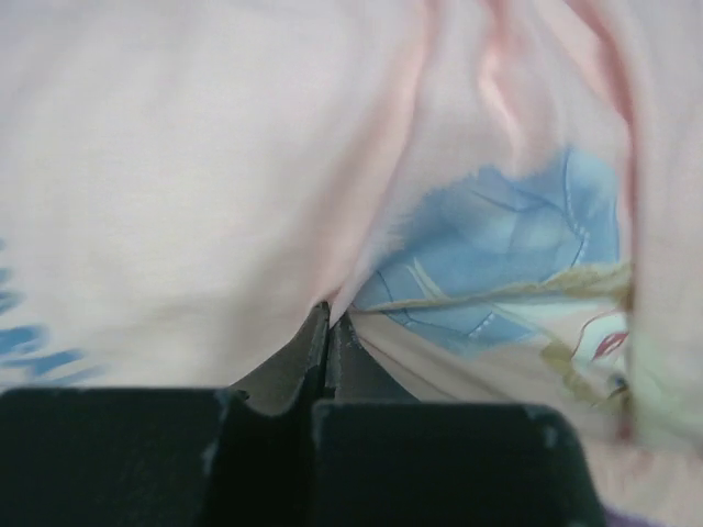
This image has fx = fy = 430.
[request] From the camera, how far is the pillowcase at pixel (220, 165)? Answer in cm.
[reply] 18.5
[request] How far into the scene is the point at (435, 211), counting from the camera? Answer in cm.
[reply] 17.4
[request] Could you check if the point at (222, 348) is closer to the camera than 30 cm?
[reply] yes
